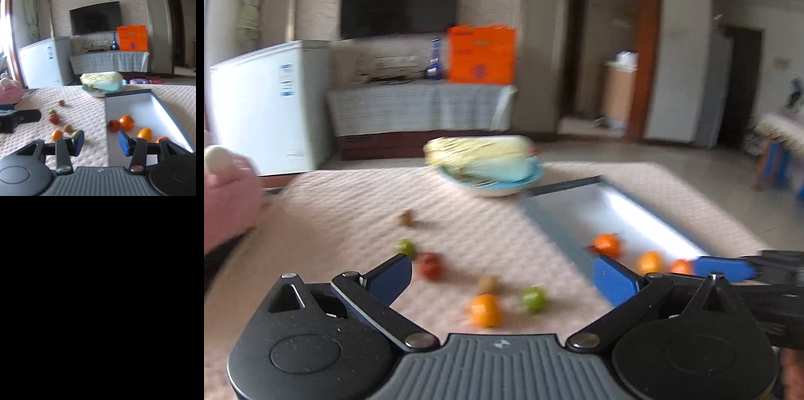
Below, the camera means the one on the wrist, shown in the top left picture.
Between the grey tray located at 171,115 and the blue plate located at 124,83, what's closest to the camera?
The grey tray.
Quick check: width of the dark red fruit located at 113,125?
Approx. 3.2 cm.
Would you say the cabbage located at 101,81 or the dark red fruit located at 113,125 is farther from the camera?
The cabbage.
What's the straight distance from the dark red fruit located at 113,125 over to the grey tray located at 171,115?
Approx. 15.4 cm.
